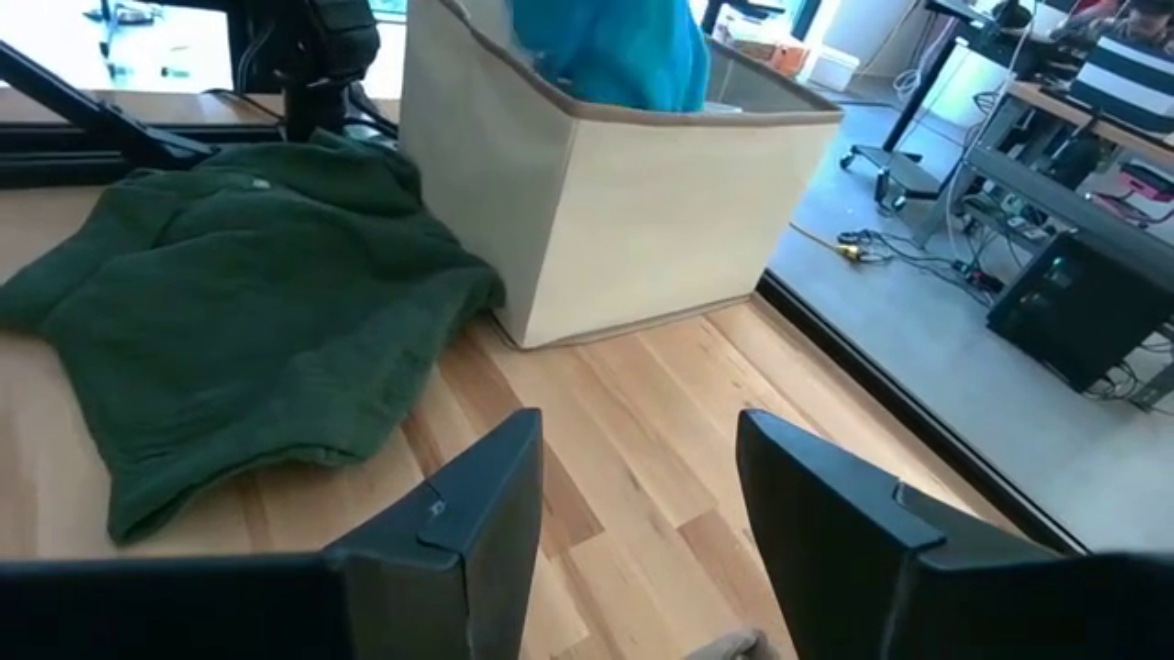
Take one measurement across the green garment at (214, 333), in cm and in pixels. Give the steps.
Actual size ≈ 28.6 cm
Edge pixels: (81, 404), (431, 220)
Size in the image = √((431 - 81)² + (404 - 220)²) = 395 px
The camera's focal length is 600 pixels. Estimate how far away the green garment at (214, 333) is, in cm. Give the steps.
Distance = focal length × actual size / size in the image = 600 × 28.6 / 395 = 43.4 cm
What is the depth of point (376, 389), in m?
0.361
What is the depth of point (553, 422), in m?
0.438
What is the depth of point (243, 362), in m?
0.384
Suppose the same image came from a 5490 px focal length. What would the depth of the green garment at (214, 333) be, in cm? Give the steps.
Distance = focal length × actual size / size in the image = 5490 × 28.6 / 395 = 397.5 cm
